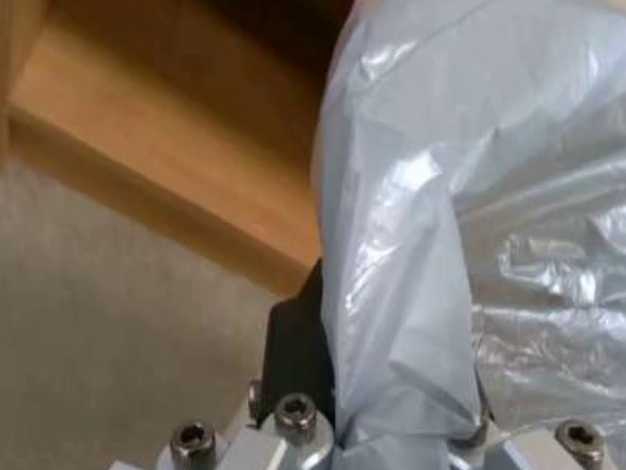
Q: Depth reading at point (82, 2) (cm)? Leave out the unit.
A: 46.3
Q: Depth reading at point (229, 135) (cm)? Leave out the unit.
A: 49.7
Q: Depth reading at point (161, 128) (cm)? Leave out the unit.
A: 45.6
